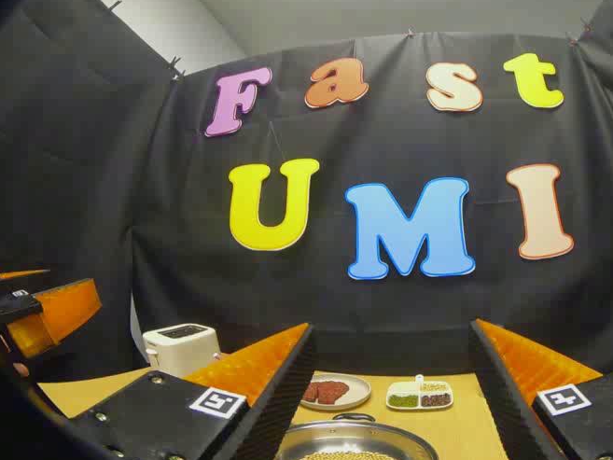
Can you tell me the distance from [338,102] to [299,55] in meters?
0.378

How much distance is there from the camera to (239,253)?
0.971m

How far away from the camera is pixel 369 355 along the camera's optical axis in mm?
772

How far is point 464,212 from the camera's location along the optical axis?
2.395ft

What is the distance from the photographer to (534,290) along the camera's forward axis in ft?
2.002

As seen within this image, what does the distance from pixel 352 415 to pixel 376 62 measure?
1247 millimetres

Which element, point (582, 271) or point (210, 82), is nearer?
point (582, 271)

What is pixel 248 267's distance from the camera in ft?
3.121

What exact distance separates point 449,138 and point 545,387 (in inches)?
34.59

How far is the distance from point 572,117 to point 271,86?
1122 millimetres

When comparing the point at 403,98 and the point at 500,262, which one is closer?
the point at 500,262

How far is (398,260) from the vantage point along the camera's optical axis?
78.2 centimetres

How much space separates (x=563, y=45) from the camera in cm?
64.7

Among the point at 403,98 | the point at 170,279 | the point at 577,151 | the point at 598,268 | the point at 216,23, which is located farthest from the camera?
the point at 216,23

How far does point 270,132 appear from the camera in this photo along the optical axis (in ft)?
3.358

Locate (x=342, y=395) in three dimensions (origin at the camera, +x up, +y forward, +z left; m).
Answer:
(-0.473, 0.655, -0.059)

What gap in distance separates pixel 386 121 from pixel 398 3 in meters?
1.947

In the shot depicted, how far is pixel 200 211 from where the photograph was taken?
1020mm

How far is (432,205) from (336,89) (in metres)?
0.599

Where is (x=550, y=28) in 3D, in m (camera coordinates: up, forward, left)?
(2.016, 1.375, -1.975)

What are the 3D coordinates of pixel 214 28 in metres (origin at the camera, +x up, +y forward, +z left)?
(2.059, 2.168, 1.056)

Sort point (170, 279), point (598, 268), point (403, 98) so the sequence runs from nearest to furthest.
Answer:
point (598, 268) → point (403, 98) → point (170, 279)
